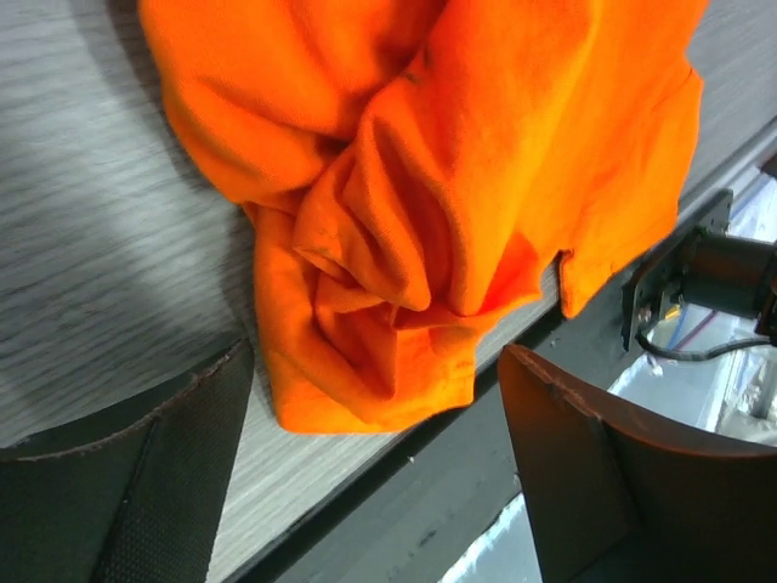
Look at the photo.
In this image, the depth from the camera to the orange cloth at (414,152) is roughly 113 mm.
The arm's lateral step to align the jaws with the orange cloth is 9 mm right.
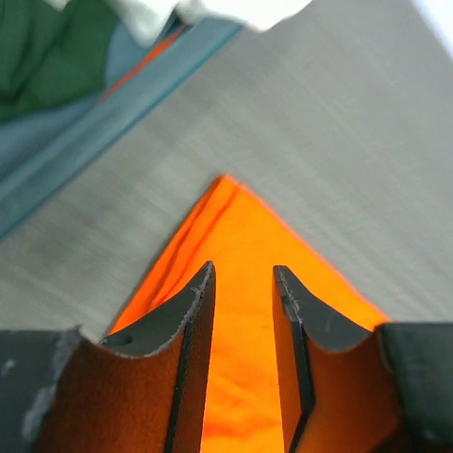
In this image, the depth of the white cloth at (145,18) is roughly 170 mm.
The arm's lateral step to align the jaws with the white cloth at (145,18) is 46 mm left.
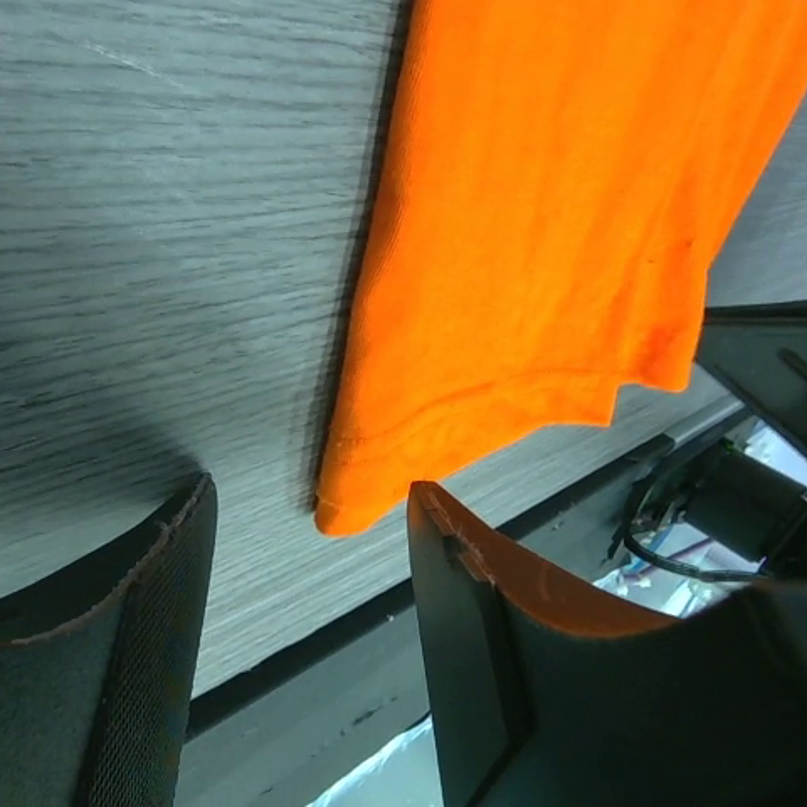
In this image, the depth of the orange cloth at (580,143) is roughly 175 mm.
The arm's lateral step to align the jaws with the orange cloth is 71 mm right.
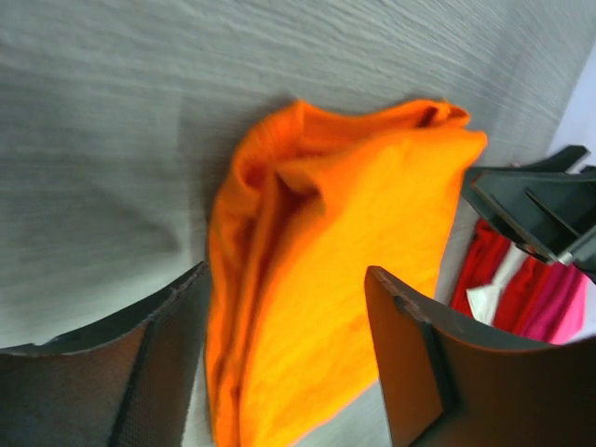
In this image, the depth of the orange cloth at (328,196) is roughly 156 mm.
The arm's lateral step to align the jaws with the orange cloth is 16 mm right.
